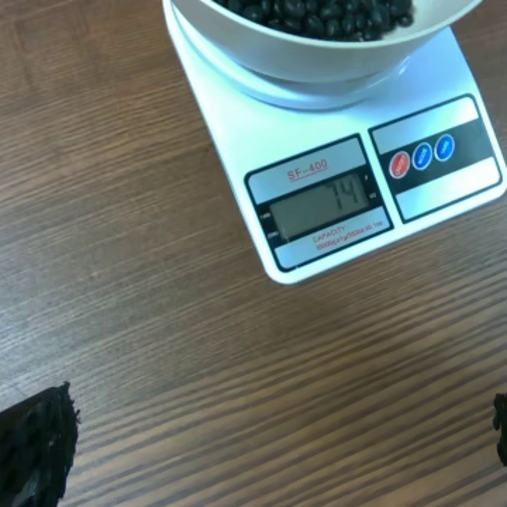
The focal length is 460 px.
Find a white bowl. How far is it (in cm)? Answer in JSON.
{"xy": [289, 57], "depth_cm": 17.6}
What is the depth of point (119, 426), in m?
0.235
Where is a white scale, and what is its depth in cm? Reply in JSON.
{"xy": [364, 157], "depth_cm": 24.8}
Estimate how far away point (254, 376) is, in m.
0.247
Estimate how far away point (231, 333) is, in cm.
24.8
